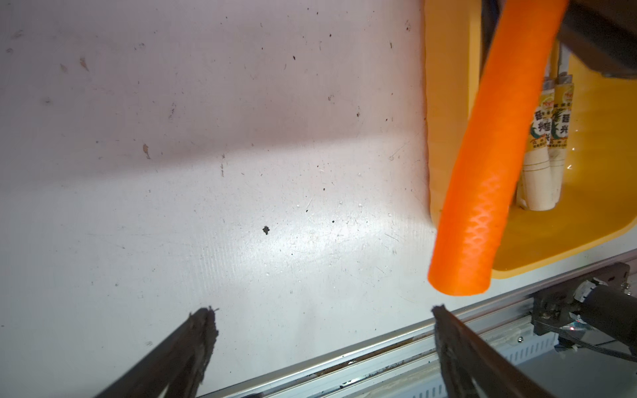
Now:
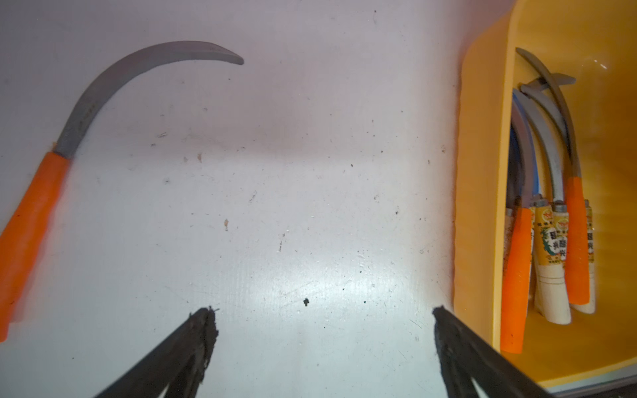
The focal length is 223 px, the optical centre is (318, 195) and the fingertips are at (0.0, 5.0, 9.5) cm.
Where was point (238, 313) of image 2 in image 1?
[188, 252]
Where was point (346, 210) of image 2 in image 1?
[295, 117]
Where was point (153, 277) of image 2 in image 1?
[69, 225]
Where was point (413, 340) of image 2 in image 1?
[390, 254]
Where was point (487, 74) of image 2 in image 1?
out of view
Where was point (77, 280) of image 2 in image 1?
out of view
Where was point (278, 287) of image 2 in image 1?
[230, 218]
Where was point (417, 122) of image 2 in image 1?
out of view
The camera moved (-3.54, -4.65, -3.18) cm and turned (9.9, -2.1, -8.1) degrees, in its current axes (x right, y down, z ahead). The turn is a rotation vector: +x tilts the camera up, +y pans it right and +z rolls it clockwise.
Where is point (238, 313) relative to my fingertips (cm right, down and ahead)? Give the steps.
Same point in image 1: (188, 252)
Lens distortion: small
With the camera's turn undone = (188, 252) rotated by (-9.9, 2.1, 8.1) degrees = (182, 274)
Shift in x = 182 - 238 = -56 px
Pixels from centre = 182 - 318 = -136 px
Depth = (focal length × move right - pixels from centre × move ahead) / shift = (223 × (-3.54) - (-136) × (-3.18)) / (-56) = (-789.42 - 432.48) / (-56) = -1221.9 / (-56) = 21.8 cm
Right of the camera ≈ -7.9 cm
Down from the camera ≈ 10.8 cm
From the fingertips = (right, down, depth) - fingertips = (-7.9, 10.8, 21.8) - (0.0, 5.0, 9.5) = (-7.9, 5.8, 12.3) cm
Between the fingers? no
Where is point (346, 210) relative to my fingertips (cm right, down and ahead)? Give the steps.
Same point in image 1: (295, 117)
Lens distortion: small, but non-square pixels can throw off triangulation
Estimated depth ≈ 23.8 cm
Right of the camera ≈ 2.9 cm
Down from the camera ≈ 1.4 cm
From the fingertips = (right, down, depth) - fingertips = (2.9, 1.4, 23.8) - (0.0, 5.0, 9.5) = (2.9, -3.6, 14.3) cm
Between the fingers? no
